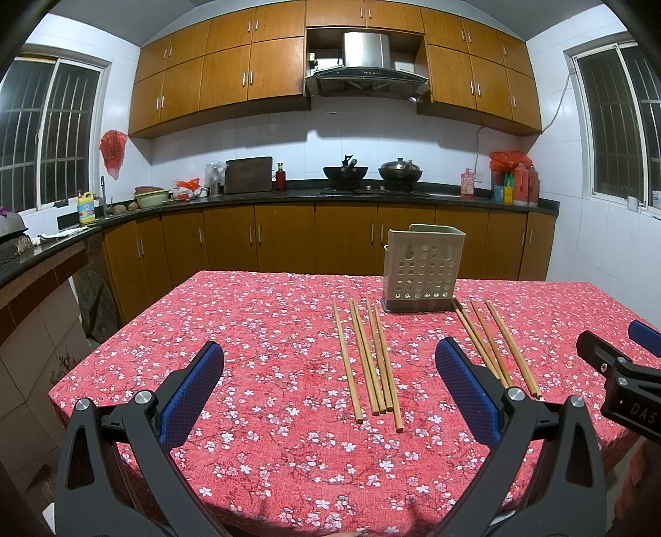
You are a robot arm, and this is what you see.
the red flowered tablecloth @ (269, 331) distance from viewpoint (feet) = 1.2
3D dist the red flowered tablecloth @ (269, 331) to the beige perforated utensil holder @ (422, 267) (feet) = 0.9
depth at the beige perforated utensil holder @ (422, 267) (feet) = 1.3
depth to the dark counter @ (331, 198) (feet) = 4.8
